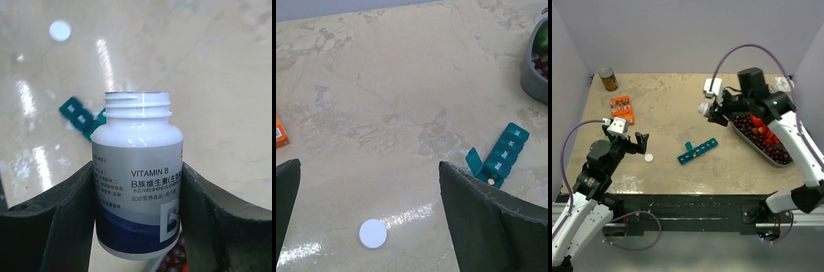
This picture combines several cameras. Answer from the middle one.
How far away is the round white cap at pixel x=373, y=232 from the hand's fingertips? I need it in centimeters. Round it. -> 22 centimetres.
